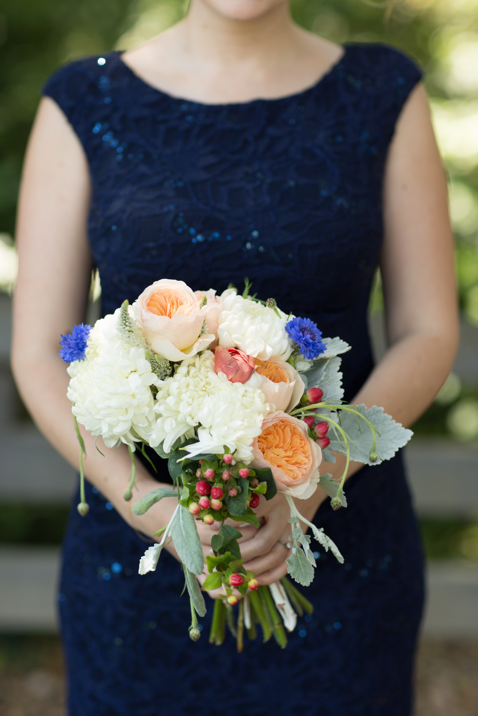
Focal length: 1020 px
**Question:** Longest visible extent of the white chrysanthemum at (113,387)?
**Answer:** 122 millimetres

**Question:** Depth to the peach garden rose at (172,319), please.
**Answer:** 916 millimetres

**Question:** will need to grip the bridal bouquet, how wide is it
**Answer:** 274 millimetres

